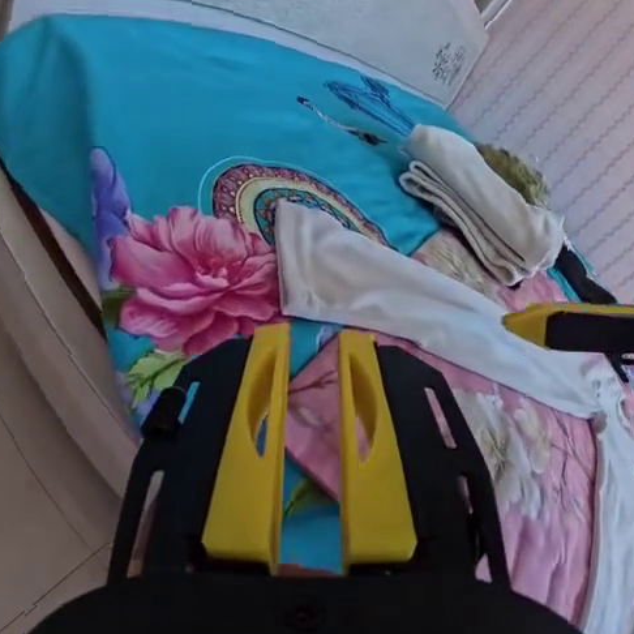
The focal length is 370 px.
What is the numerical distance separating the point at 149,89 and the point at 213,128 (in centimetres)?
8.1

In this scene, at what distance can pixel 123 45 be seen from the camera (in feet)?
1.055

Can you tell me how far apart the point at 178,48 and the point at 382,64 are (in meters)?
0.767

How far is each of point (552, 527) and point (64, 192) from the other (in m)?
0.499

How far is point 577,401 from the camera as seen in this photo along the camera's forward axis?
1.385 feet

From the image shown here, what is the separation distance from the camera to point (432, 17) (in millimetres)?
880

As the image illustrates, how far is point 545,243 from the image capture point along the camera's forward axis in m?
0.527

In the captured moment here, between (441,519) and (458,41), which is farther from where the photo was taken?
(458,41)

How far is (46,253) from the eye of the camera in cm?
22.3

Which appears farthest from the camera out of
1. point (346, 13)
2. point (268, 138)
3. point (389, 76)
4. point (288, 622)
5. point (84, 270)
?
point (389, 76)

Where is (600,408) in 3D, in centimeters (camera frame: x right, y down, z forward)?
(43.2, 13.8, 44.8)

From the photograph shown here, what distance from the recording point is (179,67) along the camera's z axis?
0.368 metres

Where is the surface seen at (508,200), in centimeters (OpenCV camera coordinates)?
(30.8, -19.0, 53.1)

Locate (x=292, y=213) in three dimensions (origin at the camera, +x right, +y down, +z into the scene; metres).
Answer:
(-0.022, -0.091, 0.317)

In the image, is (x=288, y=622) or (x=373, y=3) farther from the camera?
(x=373, y=3)

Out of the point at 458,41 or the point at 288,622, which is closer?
the point at 288,622

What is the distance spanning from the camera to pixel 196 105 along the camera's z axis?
0.345 meters

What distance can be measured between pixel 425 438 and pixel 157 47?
515 mm

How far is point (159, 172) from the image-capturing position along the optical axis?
0.262 m

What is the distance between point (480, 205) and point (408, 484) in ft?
1.831

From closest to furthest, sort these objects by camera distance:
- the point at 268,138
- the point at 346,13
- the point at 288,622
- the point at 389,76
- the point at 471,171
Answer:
1. the point at 288,622
2. the point at 268,138
3. the point at 471,171
4. the point at 346,13
5. the point at 389,76

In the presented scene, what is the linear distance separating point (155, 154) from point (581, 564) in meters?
0.559

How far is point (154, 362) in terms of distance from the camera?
7.57 inches
